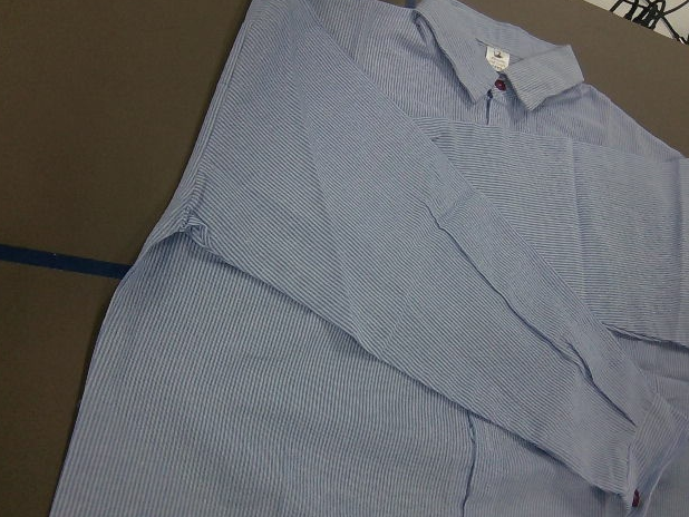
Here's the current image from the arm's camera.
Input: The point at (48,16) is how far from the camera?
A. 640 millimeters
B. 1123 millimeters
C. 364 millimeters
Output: C. 364 millimeters
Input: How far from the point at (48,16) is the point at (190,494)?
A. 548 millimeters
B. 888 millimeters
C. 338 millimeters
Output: C. 338 millimeters
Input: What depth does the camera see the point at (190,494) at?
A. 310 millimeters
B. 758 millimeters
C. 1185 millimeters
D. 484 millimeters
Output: A. 310 millimeters
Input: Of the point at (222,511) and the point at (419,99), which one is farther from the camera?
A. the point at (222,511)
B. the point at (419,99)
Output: B. the point at (419,99)
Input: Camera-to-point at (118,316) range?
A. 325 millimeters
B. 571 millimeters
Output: A. 325 millimeters
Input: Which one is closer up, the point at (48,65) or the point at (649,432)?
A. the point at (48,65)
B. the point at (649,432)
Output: A. the point at (48,65)
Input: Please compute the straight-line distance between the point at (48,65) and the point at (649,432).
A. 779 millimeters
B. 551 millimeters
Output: B. 551 millimeters
